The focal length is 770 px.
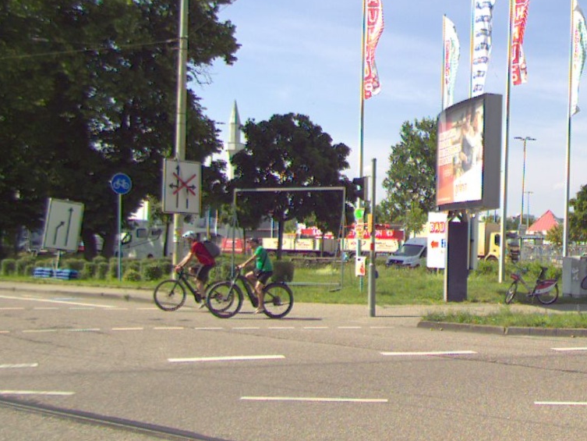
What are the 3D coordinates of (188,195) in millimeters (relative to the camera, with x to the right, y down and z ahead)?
(-3176, -726, 25324)

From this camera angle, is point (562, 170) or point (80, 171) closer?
point (562, 170)

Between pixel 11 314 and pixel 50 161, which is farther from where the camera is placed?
pixel 50 161

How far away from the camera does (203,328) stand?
13.8 metres

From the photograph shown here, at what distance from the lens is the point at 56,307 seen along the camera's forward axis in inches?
695

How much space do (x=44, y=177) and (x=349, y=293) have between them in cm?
2608

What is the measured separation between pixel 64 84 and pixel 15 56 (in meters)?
2.27

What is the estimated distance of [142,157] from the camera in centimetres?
4377

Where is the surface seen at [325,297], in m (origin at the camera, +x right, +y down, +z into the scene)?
(0.89, 1.97, 20.44)

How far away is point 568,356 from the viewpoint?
10.6 m

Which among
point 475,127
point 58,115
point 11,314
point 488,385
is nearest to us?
point 488,385

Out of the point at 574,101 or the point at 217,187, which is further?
the point at 217,187

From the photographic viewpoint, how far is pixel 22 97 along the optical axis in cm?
3960

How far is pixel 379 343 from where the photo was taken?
1176 centimetres

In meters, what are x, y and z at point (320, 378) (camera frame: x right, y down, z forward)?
(0.31, 1.69, 8.64)

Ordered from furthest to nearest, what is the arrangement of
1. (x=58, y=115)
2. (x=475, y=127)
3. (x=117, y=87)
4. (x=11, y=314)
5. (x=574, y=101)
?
(x=58, y=115) → (x=117, y=87) → (x=574, y=101) → (x=475, y=127) → (x=11, y=314)

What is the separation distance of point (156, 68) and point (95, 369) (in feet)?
113

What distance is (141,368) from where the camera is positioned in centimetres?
953

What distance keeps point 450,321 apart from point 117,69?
30109 millimetres

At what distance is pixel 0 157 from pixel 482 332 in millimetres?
34893

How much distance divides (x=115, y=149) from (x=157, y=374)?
35232mm

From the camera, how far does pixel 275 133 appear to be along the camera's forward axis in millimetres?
43291

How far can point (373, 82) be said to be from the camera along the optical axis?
2971cm
